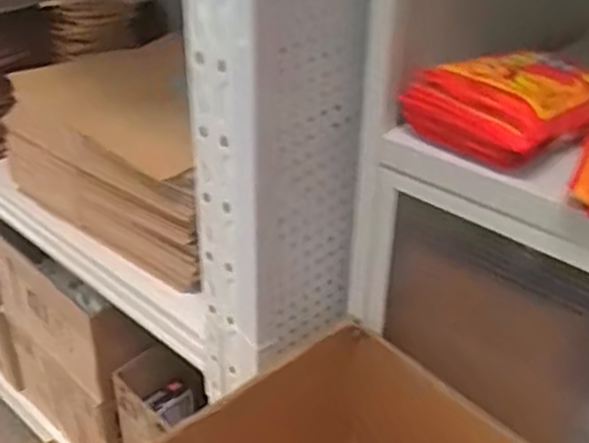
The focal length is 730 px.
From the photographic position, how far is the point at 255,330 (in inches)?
25.38

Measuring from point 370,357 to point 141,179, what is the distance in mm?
286

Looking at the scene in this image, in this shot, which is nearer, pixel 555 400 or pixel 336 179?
pixel 336 179

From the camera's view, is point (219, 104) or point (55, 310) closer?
point (219, 104)

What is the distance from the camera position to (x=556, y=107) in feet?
1.695

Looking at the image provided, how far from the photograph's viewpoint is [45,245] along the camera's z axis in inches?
34.63

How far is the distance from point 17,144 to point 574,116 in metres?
0.606

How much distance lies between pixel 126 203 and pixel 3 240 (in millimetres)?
371

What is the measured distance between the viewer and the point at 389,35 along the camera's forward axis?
545 millimetres

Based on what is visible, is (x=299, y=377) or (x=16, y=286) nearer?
(x=299, y=377)

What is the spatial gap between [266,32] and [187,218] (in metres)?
0.239

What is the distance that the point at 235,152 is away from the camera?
0.561m

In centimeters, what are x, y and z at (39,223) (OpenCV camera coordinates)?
(-30.8, 0.2, 87.8)

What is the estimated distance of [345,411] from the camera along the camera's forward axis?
2.347 feet

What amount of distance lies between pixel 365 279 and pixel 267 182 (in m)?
0.144

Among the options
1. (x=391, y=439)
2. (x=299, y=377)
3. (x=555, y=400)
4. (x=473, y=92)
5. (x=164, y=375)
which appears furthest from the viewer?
(x=164, y=375)

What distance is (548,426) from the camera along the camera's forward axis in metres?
0.848

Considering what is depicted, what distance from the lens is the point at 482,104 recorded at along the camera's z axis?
52.4 cm

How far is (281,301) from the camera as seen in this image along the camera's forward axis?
0.648 m

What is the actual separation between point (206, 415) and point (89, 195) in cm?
32.0

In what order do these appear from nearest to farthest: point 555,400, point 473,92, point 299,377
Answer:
1. point 473,92
2. point 299,377
3. point 555,400

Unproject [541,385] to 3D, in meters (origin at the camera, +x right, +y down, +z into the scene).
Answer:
(0.291, 0.194, 0.851)

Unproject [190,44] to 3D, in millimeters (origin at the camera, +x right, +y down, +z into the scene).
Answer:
(-75, -128, 534)
